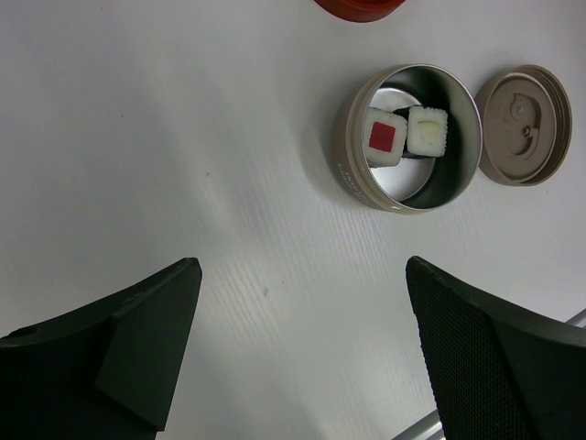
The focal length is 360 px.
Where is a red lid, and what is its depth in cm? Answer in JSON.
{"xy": [352, 13], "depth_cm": 28.4}
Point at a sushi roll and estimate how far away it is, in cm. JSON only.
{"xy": [385, 128], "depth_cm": 28.0}
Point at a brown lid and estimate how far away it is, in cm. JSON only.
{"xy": [524, 104], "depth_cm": 35.7}
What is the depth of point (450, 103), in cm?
29.6
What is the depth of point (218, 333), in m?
0.282
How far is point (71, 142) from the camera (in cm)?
23.9
